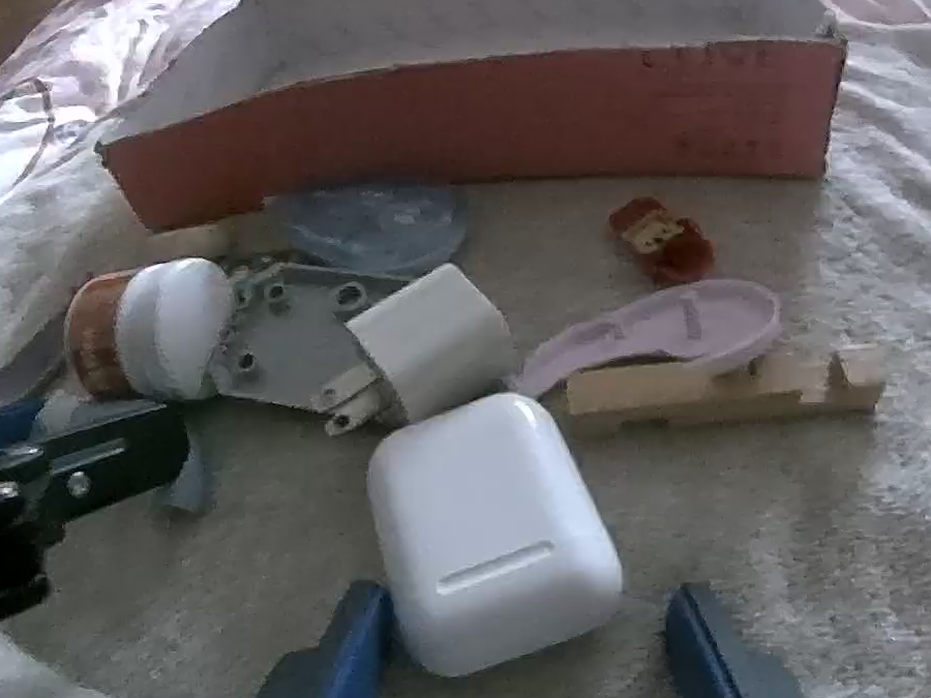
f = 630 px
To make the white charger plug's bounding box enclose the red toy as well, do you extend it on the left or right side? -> right
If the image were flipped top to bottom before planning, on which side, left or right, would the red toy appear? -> right
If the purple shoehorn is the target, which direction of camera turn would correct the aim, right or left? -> right
